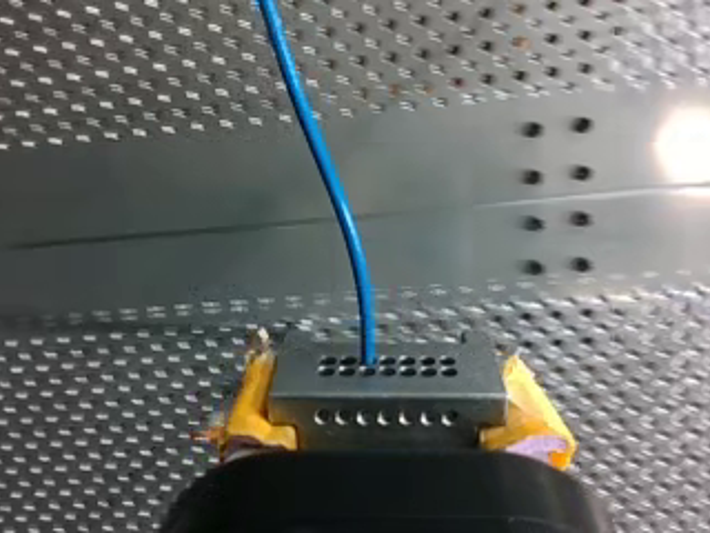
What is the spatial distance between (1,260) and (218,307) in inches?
6.25

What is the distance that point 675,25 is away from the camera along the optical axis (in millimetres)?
407

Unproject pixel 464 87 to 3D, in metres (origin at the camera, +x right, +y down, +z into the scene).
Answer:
(0.070, -0.114, 0.428)

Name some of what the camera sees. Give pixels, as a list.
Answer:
- connector (382, 389)

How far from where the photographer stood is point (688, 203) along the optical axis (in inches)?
16.73

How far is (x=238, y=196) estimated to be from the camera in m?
0.459

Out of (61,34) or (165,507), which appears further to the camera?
(165,507)

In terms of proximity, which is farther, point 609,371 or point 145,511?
point 145,511

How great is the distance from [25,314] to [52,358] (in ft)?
0.121

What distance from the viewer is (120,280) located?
479mm

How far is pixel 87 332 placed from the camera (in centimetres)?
48.9

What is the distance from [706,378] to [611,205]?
0.137 m

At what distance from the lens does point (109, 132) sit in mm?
461

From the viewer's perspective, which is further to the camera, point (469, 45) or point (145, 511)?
point (145, 511)

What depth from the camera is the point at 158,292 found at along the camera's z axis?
1.566 ft

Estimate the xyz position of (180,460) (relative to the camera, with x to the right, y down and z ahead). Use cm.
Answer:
(-12.9, 14.5, 49.9)

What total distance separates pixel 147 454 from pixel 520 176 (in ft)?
1.104

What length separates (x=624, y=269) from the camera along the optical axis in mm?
437
